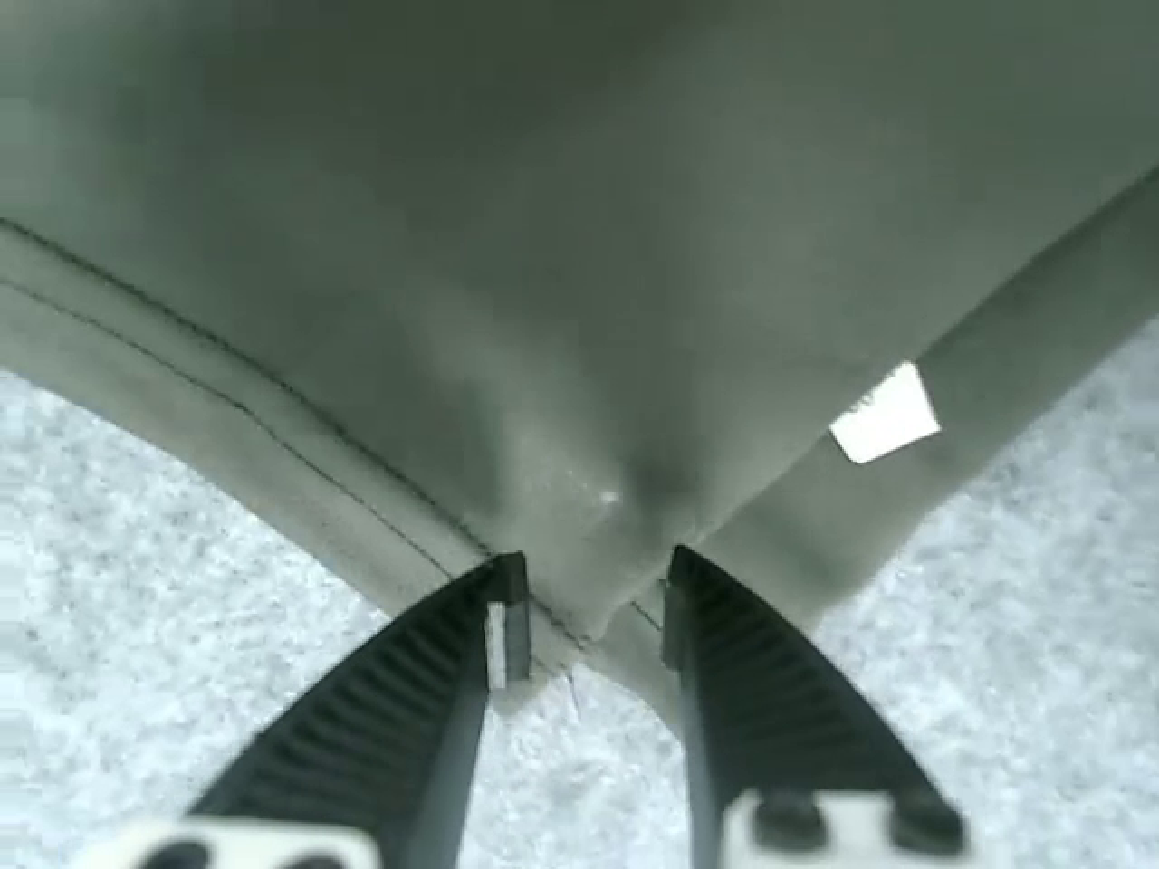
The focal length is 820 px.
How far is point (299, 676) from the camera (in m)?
0.153
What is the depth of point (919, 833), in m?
0.074
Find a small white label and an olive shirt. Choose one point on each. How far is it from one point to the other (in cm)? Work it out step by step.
Small white label: pixel (884, 411), depth ~ 12.7 cm
Olive shirt: pixel (544, 272), depth ~ 12.5 cm
Offset in the image plane ~ 5.7 cm
Depth offset = 12.7 - 12.5 = 0.2 cm
Straight-line distance = sqrt(offset in the image plane**2 + depth offset**2) = sqrt(5.7**2 + 0.2**2) = 5.7 cm
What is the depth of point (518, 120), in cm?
11.6
